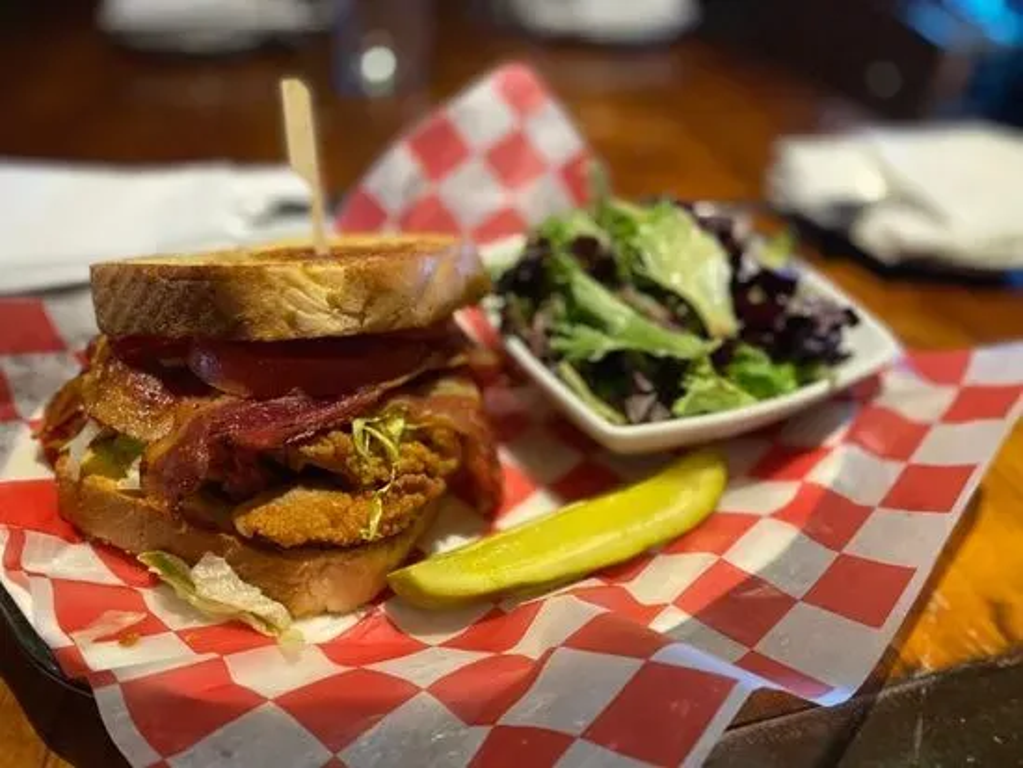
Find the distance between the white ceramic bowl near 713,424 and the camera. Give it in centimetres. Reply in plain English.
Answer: The white ceramic bowl near 713,424 lies at roughly 53.0 centimetres from the camera.
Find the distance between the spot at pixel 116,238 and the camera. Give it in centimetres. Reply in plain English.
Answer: The spot at pixel 116,238 lies at roughly 68.2 centimetres from the camera.
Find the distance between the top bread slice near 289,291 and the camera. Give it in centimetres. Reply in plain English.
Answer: The top bread slice near 289,291 lies at roughly 47.7 centimetres from the camera.
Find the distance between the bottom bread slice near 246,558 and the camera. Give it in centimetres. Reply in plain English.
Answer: The bottom bread slice near 246,558 lies at roughly 47.3 centimetres from the camera.
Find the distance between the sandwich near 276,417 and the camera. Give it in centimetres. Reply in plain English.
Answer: The sandwich near 276,417 lies at roughly 47.5 centimetres from the camera.
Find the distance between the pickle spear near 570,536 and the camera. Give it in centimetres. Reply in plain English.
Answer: The pickle spear near 570,536 lies at roughly 49.6 centimetres from the camera.
